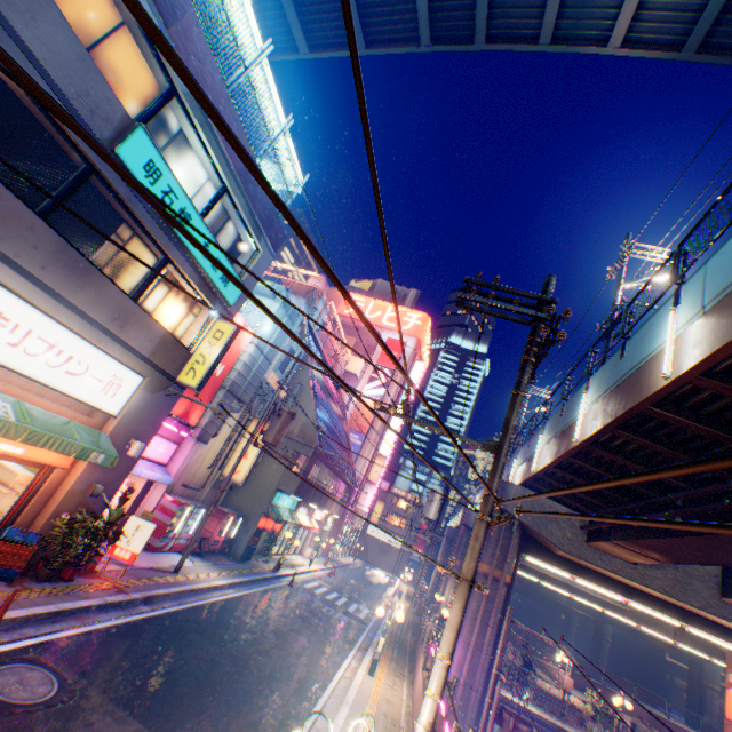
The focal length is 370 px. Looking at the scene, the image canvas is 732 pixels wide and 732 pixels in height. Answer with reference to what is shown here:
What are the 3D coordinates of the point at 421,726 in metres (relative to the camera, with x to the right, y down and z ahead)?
(0.70, 4.52, 4.59)

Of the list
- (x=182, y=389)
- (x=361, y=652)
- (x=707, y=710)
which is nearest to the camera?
(x=182, y=389)

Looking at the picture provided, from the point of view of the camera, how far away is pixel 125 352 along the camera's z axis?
9.76 m

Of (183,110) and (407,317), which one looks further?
(407,317)

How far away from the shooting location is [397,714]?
10711mm

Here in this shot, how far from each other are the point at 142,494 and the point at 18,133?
13167mm

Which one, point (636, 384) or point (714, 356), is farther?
point (636, 384)

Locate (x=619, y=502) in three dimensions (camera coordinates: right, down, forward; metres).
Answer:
(10.69, 5.76, 15.44)

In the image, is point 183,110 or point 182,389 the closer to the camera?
point 183,110

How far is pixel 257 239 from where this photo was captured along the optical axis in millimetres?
13258

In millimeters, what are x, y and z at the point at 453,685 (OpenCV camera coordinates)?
(1811, 6616, 7574)

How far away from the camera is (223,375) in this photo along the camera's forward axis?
1641cm

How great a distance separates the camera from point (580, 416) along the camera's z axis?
12.5 m

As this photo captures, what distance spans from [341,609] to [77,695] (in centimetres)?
1710

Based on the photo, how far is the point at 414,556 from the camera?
6156 centimetres

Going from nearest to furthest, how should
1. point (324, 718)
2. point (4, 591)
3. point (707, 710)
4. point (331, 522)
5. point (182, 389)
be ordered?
point (4, 591), point (324, 718), point (182, 389), point (331, 522), point (707, 710)

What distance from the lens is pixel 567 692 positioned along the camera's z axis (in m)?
18.4

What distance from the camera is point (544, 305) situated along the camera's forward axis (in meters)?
7.14

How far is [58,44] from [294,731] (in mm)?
11285

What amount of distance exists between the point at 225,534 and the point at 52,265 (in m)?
16.4

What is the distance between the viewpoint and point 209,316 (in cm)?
1270

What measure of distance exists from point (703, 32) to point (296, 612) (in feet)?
92.8

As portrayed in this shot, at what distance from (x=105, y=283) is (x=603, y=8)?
2027 centimetres
